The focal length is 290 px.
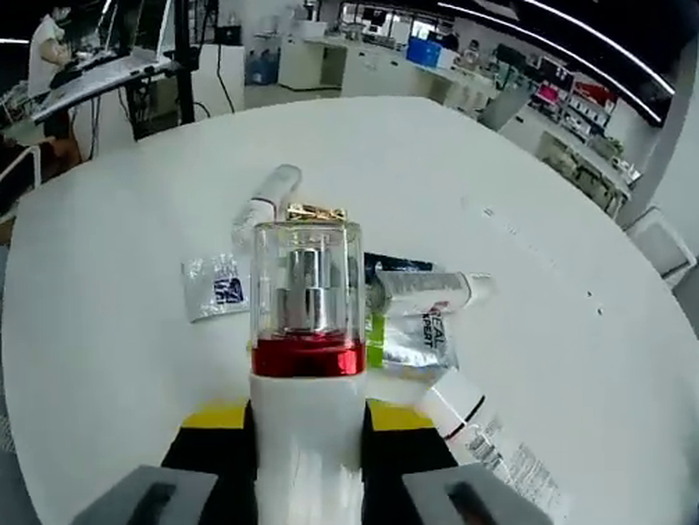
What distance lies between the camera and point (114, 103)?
3.557ft

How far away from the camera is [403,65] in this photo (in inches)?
80.44

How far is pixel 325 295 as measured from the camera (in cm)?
9.1

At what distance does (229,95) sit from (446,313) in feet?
6.858

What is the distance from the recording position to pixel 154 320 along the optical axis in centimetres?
18.7

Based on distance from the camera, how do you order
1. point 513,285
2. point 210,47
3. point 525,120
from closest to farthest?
point 513,285 < point 210,47 < point 525,120

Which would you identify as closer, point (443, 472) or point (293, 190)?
point (443, 472)

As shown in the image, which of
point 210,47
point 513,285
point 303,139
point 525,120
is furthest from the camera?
point 525,120

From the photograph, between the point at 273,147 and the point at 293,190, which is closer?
the point at 293,190

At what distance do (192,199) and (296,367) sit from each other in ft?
0.936

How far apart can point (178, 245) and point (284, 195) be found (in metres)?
0.117

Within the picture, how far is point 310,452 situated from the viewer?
0.262 ft

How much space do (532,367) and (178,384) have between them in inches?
11.60

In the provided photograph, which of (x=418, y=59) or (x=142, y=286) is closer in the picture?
(x=142, y=286)

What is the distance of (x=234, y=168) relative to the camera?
0.350 m

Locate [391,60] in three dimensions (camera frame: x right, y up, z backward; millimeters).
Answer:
(418, 1752, -2093)

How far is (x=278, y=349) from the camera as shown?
3.41 inches

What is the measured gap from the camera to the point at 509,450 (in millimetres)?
141

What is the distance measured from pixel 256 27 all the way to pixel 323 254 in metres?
4.288

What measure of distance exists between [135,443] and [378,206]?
0.331 m

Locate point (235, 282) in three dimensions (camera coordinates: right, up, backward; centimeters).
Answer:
(-9.3, -1.6, -22.6)

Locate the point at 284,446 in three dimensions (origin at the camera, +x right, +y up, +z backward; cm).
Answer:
(-2.0, -6.0, -8.0)

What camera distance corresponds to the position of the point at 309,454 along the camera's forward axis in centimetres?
8.0
